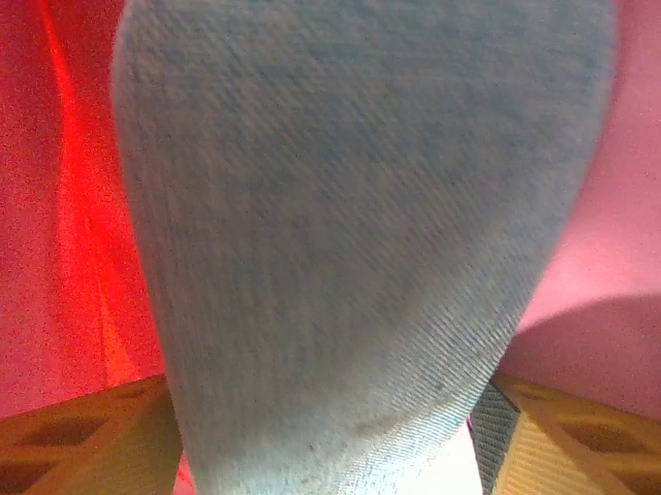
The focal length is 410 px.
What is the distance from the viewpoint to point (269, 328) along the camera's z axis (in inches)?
2.41

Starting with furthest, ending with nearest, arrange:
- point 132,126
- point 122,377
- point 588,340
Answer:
point 122,377 > point 588,340 > point 132,126

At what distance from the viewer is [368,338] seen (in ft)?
0.212

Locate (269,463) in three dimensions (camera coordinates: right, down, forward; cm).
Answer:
(-1.0, 3.8, 7.1)

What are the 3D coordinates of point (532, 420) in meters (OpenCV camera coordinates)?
(0.035, 0.030, 0.069)

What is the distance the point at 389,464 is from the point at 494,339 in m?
0.033

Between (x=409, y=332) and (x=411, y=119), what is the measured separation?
0.033m

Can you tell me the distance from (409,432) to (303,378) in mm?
28

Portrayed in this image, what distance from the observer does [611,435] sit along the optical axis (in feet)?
0.225

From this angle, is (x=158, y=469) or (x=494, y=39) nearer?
(x=494, y=39)

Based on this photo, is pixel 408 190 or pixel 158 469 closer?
pixel 408 190

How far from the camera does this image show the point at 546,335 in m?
0.076

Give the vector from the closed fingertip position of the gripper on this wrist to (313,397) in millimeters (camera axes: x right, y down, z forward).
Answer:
(-3, -9, -27)

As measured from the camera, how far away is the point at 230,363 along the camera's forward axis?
63 mm

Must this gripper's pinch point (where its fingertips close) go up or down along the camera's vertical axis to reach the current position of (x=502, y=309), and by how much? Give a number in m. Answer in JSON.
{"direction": "up", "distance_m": 0.023}

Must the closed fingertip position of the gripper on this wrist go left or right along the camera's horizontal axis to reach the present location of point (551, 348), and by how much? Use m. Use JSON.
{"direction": "right", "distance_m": 0.041}

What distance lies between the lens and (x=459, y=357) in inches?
2.86

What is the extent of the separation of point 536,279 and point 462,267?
1.7cm

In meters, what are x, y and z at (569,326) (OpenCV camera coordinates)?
(0.043, 0.015, 0.073)

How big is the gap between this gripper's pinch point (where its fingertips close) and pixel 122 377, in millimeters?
138

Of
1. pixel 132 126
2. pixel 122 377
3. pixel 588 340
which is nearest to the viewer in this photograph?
pixel 132 126

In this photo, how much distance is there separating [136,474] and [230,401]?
0.024 metres

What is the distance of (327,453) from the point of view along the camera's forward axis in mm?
73

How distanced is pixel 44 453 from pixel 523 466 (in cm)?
7.7

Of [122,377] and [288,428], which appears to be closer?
[288,428]

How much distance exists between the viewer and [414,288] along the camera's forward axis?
6.3 cm

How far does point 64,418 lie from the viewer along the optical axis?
0.071 metres
